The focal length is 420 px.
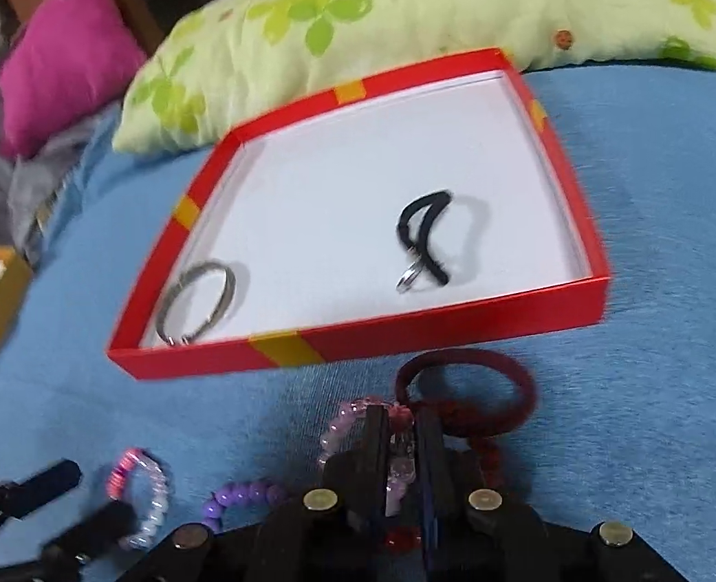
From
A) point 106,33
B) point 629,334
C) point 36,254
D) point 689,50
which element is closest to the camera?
point 629,334

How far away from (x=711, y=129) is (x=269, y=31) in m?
0.40

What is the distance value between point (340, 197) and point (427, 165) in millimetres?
60

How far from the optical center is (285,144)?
36.4 centimetres

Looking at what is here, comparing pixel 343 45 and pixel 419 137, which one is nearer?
pixel 419 137

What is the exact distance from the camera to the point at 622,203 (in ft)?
0.63

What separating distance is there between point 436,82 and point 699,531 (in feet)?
1.18

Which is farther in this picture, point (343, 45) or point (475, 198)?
point (343, 45)

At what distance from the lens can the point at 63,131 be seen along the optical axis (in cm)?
67.2

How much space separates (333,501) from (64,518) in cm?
24.5

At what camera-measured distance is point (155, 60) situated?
1.489ft

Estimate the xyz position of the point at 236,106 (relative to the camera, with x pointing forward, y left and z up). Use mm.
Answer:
(397, 128, 190)

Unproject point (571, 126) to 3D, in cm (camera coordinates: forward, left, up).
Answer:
(24.8, -14.4, 11.5)

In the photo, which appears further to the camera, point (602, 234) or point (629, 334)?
point (602, 234)

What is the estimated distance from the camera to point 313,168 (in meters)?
0.31

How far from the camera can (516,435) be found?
140mm

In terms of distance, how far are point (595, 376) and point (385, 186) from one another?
0.17 meters

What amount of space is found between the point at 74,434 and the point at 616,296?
33.7 cm

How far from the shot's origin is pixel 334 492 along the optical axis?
7.8cm

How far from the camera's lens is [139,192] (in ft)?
1.55

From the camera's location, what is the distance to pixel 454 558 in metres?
0.06

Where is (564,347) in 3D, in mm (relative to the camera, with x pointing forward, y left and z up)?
(155, -83, -22)

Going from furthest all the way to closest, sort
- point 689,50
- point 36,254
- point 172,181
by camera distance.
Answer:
point 36,254 > point 172,181 > point 689,50
